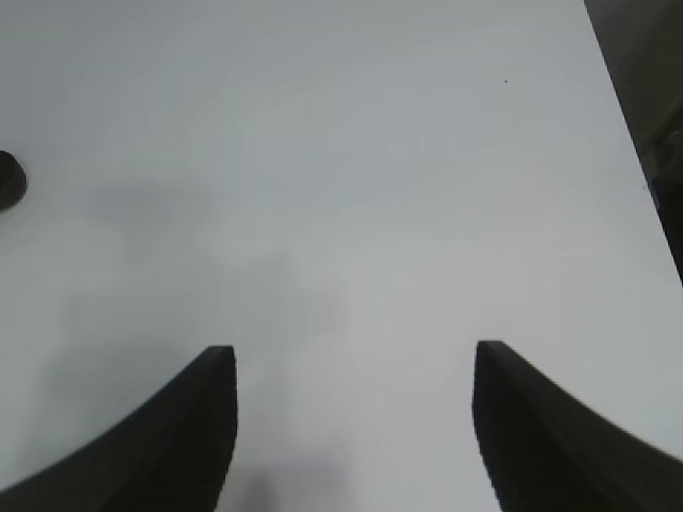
(1) Give the depth of point (300, 38) relative to the camera. Report lengths in cm.
Solution: 51.7 cm
(2) depth from camera for point (461, 449)
Report lengths in cm.
Solution: 32.5 cm
(3) Under 20 cm from the camera, point (488, 336)?
Solution: no
(4) Need the farther of point (168, 312) and point (485, 364) from the camera.
Solution: point (168, 312)
(5) How far does point (50, 95) lie from the point of view of this shot? Report lengths in cm.
Solution: 46.1 cm
(6) Point (271, 37) is how far from the camera? Report lengths in cm.
Solution: 51.5 cm
